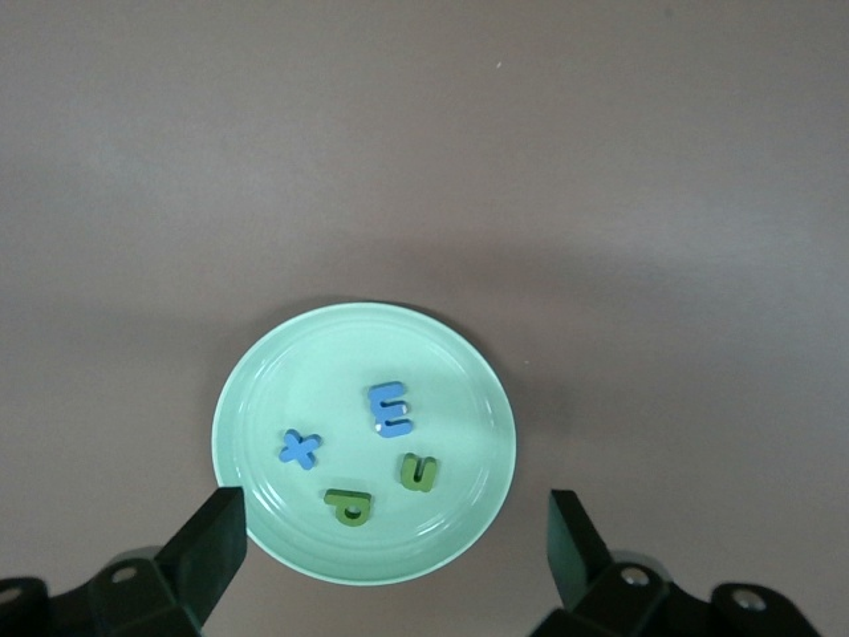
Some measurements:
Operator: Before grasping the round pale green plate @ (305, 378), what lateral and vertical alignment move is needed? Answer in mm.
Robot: Left 74 mm / up 9 mm.
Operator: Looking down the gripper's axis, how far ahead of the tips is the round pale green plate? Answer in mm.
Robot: Approx. 188 mm.
